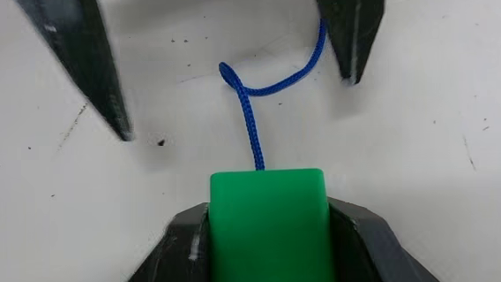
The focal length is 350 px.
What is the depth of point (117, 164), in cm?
11.4
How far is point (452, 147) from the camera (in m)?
0.108
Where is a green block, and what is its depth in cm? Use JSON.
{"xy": [269, 215], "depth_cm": 8.3}
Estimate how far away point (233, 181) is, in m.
0.085
